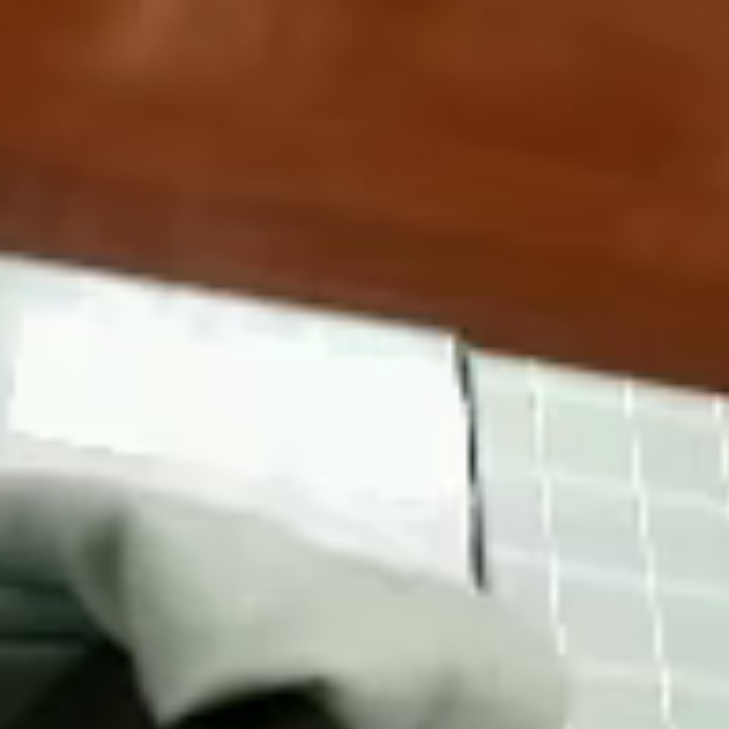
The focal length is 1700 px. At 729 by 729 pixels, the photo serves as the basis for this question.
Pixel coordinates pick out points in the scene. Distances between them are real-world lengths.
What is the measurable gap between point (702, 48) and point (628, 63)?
6.1 cm

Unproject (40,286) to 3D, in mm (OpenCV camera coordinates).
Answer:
(-148, -36, 774)

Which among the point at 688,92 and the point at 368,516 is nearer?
the point at 368,516

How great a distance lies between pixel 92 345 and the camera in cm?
76.6

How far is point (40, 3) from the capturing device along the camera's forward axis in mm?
891

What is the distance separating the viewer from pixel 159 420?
75.6 centimetres

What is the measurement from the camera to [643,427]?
0.86m

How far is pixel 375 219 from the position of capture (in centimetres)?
88.8

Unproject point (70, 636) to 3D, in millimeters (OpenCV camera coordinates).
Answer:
(-33, 31, 192)

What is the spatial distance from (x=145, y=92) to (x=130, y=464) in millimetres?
234

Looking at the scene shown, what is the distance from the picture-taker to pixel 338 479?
2.539ft

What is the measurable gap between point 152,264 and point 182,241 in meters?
0.02

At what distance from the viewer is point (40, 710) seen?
0.531 ft

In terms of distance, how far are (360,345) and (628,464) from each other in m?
0.14

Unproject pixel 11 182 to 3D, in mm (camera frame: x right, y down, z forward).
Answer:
(-171, -89, 816)

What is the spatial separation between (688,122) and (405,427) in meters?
0.32

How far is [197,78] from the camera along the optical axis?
901 mm

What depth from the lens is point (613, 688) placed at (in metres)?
0.77

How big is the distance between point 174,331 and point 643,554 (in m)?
0.24
